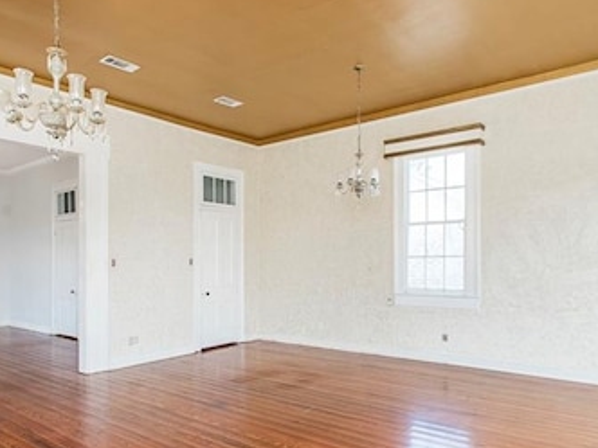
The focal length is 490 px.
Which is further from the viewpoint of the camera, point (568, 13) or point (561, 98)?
point (561, 98)

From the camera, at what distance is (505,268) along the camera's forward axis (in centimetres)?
584

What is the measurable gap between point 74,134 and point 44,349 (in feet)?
11.5

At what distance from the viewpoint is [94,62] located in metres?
4.85

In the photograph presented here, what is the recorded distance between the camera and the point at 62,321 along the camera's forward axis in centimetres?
838

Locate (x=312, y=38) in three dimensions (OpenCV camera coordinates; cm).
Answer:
(9, -164, 457)

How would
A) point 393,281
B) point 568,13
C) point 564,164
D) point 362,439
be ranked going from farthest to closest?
point 393,281 > point 564,164 > point 568,13 > point 362,439

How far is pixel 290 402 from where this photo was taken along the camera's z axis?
14.7 feet

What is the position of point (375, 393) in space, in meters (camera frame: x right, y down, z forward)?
(0.73, 1.67, 4.79)

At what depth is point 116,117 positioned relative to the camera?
6.05 m

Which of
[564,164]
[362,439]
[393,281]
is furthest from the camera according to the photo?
[393,281]

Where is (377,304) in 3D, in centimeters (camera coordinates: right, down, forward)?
(104, 113, 678)

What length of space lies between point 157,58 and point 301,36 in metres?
1.44

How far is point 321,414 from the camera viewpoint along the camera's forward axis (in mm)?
4113

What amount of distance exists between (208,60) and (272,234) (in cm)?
360

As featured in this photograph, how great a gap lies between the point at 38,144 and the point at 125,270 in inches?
70.6

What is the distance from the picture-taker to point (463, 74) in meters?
5.67

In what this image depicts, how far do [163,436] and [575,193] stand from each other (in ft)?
15.7

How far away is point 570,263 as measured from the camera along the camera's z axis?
5.47 meters

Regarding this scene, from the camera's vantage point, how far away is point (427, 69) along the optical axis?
546cm

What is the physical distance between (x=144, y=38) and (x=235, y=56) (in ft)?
2.91

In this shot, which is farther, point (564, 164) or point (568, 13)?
point (564, 164)

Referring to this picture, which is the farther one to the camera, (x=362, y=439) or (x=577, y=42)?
(x=577, y=42)
